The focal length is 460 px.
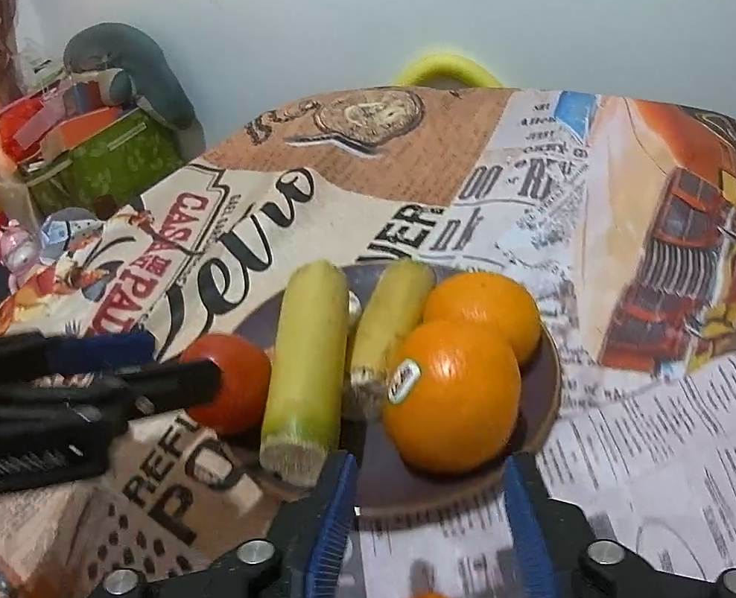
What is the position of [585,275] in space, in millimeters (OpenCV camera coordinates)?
(145, -18, 285)

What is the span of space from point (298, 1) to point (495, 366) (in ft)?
4.427

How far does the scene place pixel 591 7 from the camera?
0.900 metres

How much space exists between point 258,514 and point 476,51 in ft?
4.039

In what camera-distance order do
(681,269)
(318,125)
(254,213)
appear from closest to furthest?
(681,269) → (254,213) → (318,125)

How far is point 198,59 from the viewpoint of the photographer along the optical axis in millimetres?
1337

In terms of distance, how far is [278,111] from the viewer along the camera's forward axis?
557 millimetres

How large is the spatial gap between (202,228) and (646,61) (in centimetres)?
114.3

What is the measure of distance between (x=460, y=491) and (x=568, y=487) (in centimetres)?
5.4

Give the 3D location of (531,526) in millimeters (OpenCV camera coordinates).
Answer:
(33, 46, 81)

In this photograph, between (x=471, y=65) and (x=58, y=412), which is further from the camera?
(x=471, y=65)

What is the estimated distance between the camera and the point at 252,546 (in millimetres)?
75

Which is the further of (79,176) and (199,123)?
(199,123)

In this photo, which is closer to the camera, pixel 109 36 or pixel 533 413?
pixel 533 413

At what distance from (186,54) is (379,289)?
4.918 ft

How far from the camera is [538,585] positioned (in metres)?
0.067

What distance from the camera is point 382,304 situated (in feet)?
0.852

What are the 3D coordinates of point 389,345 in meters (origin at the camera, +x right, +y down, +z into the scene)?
(0.011, 0.024, 0.231)

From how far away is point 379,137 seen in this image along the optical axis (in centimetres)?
50.0

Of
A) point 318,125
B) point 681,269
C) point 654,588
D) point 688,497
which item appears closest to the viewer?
point 654,588

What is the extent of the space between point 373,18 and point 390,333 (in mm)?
1195

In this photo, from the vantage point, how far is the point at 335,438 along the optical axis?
186 mm

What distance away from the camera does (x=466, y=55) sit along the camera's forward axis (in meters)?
1.113
